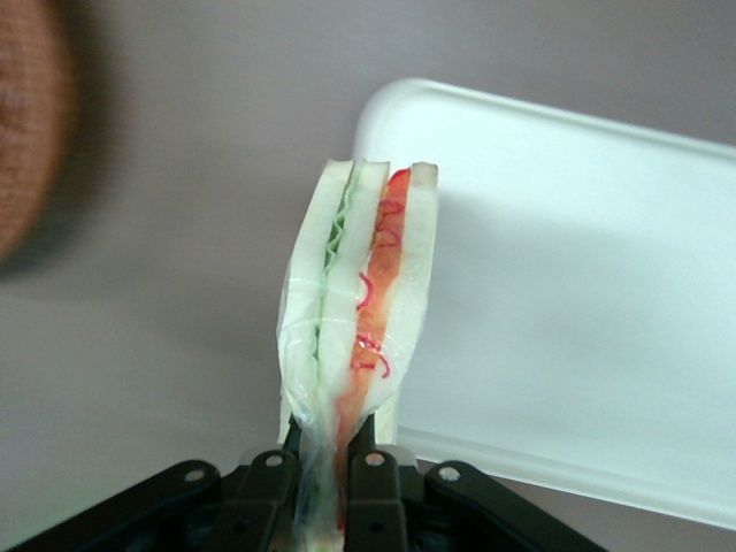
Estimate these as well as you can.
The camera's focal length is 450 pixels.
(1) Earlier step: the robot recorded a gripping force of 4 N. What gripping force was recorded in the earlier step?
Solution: The recorded gripping force was 4 N.
(2) The point at (288, 145) vs the sandwich at pixel (358, 309): is the first one nearer the camera?
Solution: No
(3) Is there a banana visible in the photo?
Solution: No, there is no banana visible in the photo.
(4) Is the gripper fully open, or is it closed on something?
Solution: The gripper is closed on the lower end of a wrapped item.
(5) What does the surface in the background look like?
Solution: It is a plain, smooth-looking grey surface.
(6) The point at (711, 521) — depth, in m? Use a full sentence.
Solution: The estimated depth of the point at (711, 521) from the camera is 0.355 meters.
